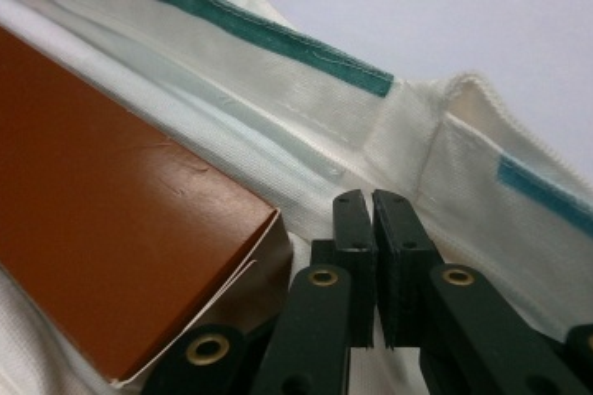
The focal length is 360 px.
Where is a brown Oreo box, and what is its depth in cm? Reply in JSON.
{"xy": [140, 246], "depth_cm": 8.2}
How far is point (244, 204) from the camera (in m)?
0.087
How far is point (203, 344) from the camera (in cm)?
5.6
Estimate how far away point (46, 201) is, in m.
0.089
